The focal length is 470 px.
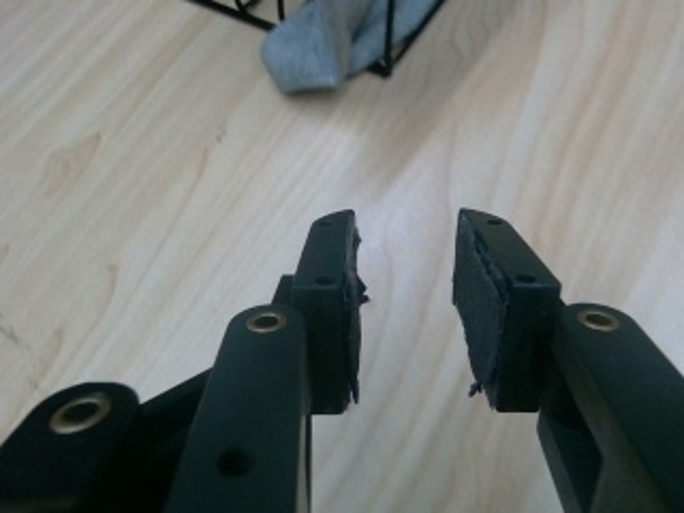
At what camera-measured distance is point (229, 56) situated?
24.0 cm

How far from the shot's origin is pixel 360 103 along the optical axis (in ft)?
0.681

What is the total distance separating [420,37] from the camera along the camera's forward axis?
214 mm

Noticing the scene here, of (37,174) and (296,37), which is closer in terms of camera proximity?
(296,37)

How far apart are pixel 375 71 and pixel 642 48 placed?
113 mm

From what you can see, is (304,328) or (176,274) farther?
(176,274)

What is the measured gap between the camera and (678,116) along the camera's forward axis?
0.168 m

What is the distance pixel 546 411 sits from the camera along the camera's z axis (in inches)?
3.04

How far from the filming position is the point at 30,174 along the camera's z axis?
24.1 centimetres

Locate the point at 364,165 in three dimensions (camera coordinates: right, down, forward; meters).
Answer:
(0.010, -0.038, 0.195)

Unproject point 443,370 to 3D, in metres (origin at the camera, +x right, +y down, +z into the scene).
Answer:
(0.034, 0.039, 0.155)

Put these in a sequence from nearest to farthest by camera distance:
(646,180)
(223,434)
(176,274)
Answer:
1. (223,434)
2. (646,180)
3. (176,274)

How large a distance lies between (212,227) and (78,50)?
0.158 meters

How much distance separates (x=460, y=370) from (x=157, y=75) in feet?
0.695

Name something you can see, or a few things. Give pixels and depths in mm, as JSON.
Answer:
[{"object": "table", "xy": [114, 182], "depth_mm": 225}]

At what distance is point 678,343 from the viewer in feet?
0.457

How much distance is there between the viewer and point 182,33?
256 mm

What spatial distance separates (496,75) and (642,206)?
8.1 cm
